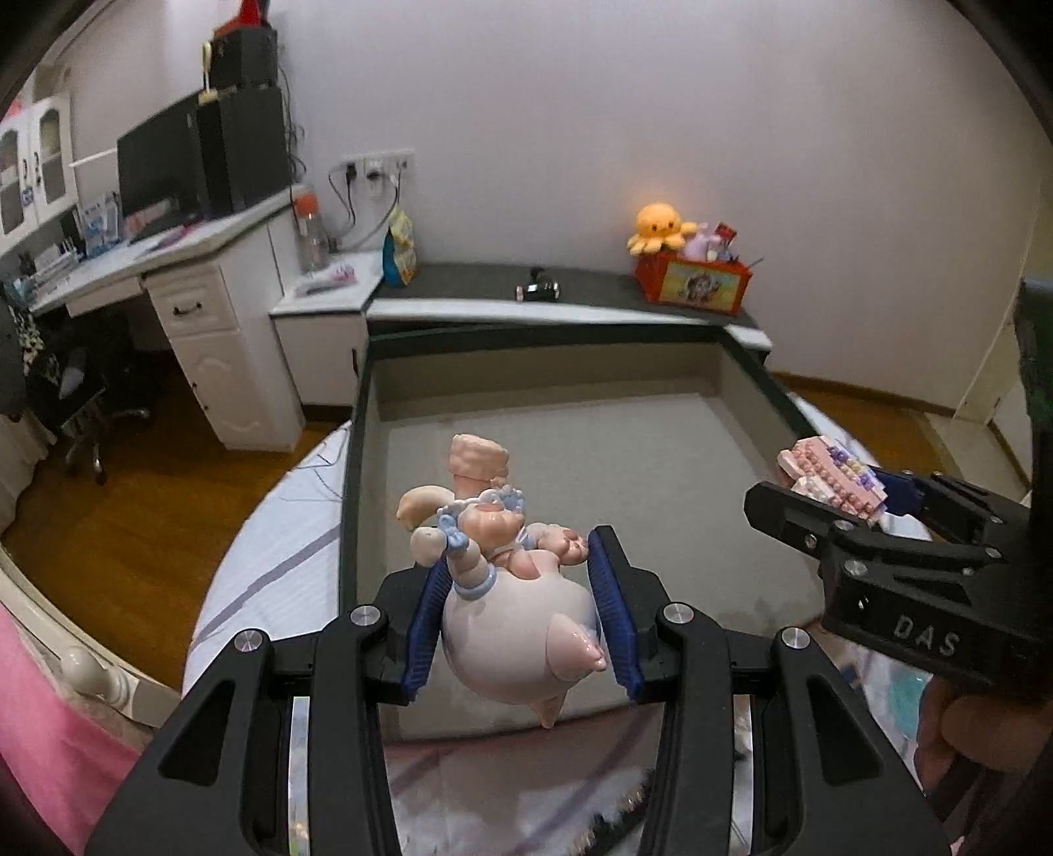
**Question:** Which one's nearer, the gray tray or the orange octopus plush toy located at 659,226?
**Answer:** The gray tray

